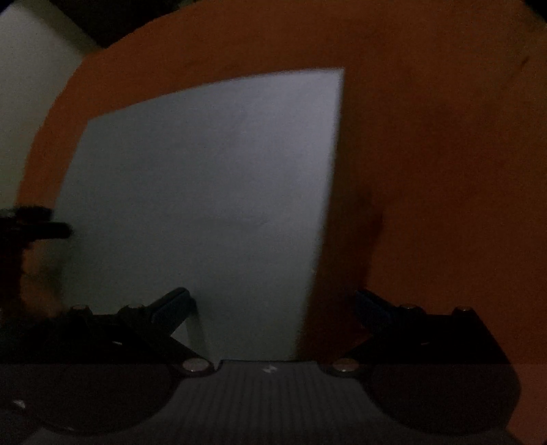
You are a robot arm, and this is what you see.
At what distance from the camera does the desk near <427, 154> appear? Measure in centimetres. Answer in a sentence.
From where the picture was taken, the desk near <427, 154> is about 23.1 cm away.

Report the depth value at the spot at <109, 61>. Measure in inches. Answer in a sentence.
The distance between the lens and the spot at <109, 61> is 26.1 in.

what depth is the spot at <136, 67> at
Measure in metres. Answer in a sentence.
The estimated depth of the spot at <136, 67> from the camera is 0.524 m.

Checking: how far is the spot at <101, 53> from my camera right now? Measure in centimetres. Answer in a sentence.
The depth of the spot at <101, 53> is 77.8 cm.

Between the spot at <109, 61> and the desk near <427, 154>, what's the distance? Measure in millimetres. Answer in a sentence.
distance from the spot at <109, 61> to the desk near <427, 154> is roughly 1061 mm

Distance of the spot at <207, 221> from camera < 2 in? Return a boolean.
false

